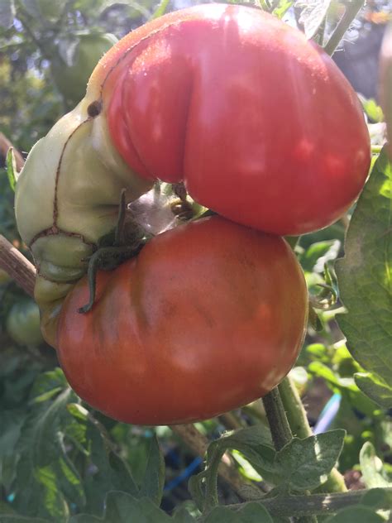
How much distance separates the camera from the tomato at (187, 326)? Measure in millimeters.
That's 327 millimetres.
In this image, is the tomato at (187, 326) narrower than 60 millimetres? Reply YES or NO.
NO.
